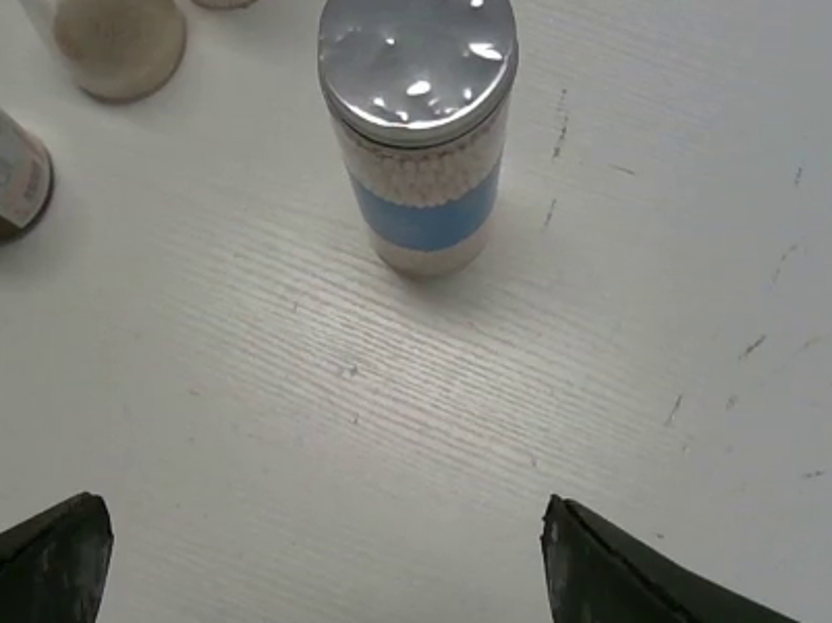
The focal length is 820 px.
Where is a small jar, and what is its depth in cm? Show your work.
Location: (416, 34)
Edge pixels: (330, 111), (507, 111)
Apparent size = 507 - 330 = 177 px
Physical size ≈ 5.2 cm
Distance = focal length × physical size / apparent size = 820 × 5.2 / 177 = 24.1 cm
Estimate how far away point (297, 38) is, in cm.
39.4
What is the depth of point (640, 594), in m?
0.100
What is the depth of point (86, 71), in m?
0.379
